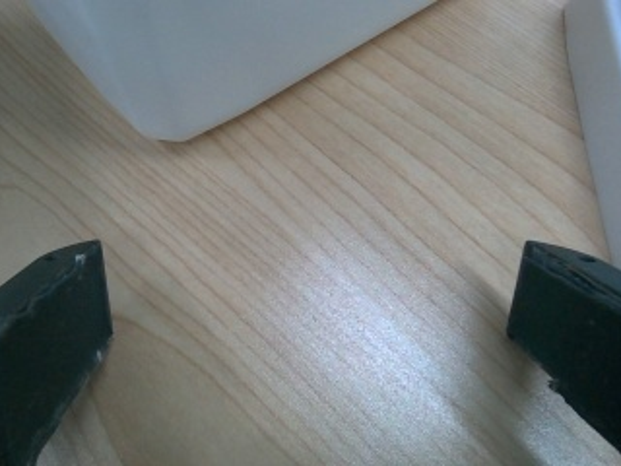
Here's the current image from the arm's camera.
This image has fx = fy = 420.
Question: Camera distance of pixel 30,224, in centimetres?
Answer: That's 10.6 centimetres.

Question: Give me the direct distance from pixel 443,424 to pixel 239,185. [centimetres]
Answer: Looks like 7.6 centimetres.

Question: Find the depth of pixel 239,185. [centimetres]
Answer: Its depth is about 11.5 centimetres.

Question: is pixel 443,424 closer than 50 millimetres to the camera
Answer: no

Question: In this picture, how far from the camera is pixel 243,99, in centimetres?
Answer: 11.5 centimetres, roughly.

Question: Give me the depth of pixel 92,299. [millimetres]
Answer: It's about 75 millimetres away.

